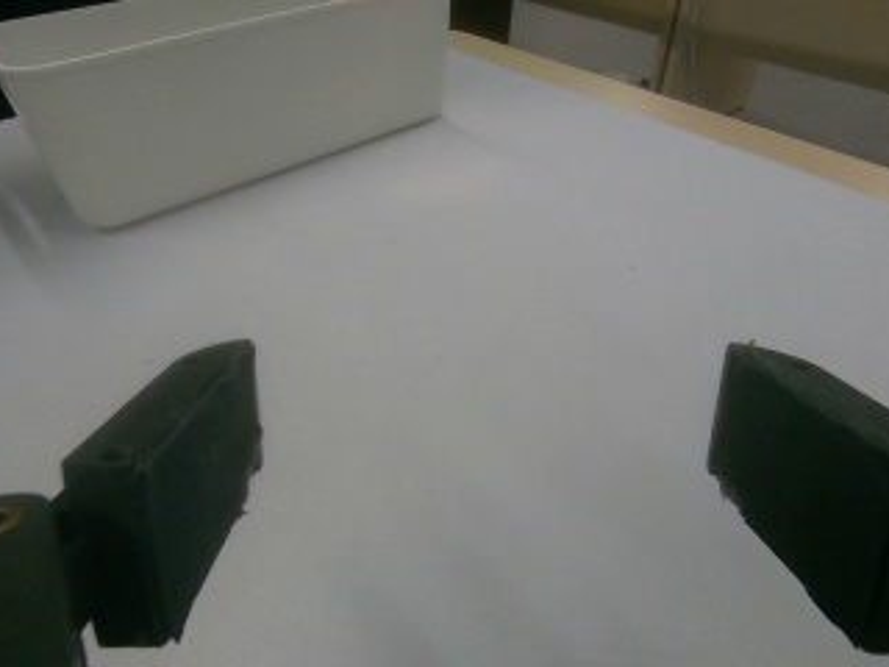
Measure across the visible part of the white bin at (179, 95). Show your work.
Actual span ≈ 25.5 cm
Opposite edges: (27, 130), (442, 54)
Span in the image = √((442 - 27)² + (130 - 54)²) = 422 px
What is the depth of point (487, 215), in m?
0.353
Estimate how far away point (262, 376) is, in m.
0.260
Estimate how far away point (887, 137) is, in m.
1.933
